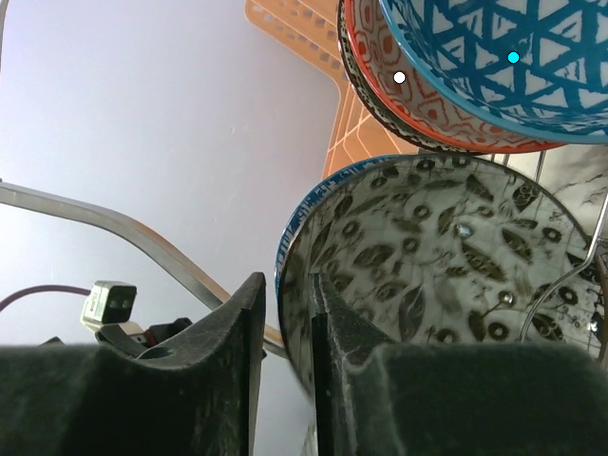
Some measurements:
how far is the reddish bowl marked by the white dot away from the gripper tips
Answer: ~8.6 cm
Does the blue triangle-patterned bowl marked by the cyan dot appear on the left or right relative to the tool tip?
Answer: right
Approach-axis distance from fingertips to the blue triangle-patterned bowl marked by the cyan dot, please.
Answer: ~5.6 cm
